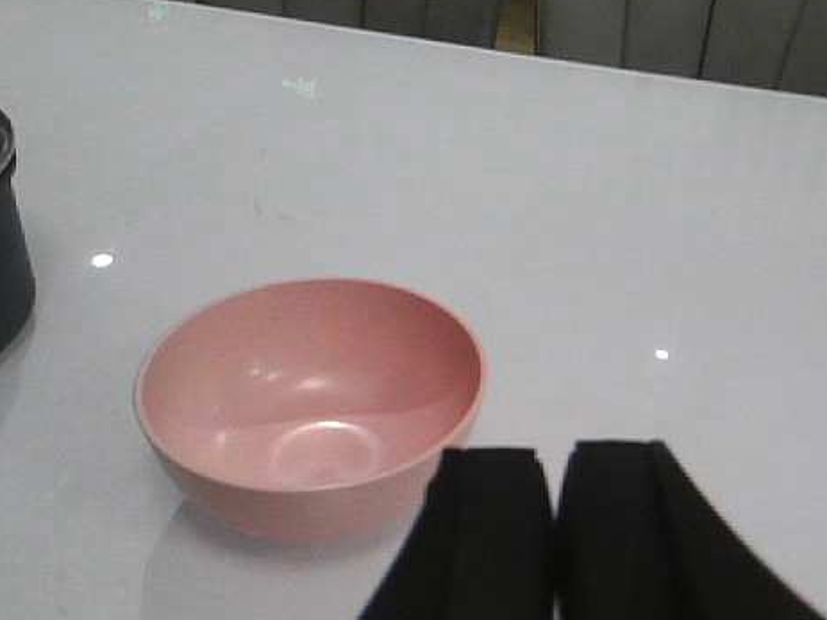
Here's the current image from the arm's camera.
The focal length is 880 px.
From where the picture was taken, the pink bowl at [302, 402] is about 40.0 cm away.
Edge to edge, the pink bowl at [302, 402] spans 13.0 cm.
